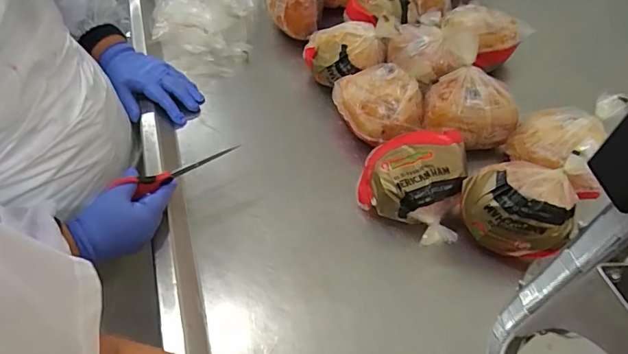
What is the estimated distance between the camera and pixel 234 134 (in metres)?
0.741

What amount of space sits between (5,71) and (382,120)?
47.3cm

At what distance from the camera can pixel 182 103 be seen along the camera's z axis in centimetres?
76.4

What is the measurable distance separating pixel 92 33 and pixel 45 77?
23.0 centimetres

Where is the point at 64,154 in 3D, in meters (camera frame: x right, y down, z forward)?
(-0.317, -0.029, 0.568)

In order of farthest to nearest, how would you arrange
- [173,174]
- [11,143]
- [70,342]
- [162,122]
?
[162,122]
[173,174]
[11,143]
[70,342]

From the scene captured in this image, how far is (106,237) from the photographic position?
1.835 ft

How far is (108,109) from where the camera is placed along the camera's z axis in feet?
2.082

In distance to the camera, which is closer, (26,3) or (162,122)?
(26,3)

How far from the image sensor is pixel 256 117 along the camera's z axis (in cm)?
75.9

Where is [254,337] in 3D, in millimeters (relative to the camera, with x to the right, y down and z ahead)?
(-73, 196, 545)

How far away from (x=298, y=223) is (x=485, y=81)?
1.163 feet

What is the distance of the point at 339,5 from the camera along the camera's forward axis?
3.027 ft

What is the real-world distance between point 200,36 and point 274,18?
0.478 ft

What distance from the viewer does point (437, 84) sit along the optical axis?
69.5 cm

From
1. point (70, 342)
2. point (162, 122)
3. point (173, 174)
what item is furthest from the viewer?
point (162, 122)

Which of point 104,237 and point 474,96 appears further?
point 474,96

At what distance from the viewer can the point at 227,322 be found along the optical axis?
550 millimetres

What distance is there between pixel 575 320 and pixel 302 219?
0.420 metres

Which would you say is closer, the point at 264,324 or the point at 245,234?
the point at 264,324

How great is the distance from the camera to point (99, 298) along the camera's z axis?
1.045 feet

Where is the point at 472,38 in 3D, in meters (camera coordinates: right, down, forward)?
(0.241, -0.211, 0.678)

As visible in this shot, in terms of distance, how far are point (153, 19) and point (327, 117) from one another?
41.6 centimetres
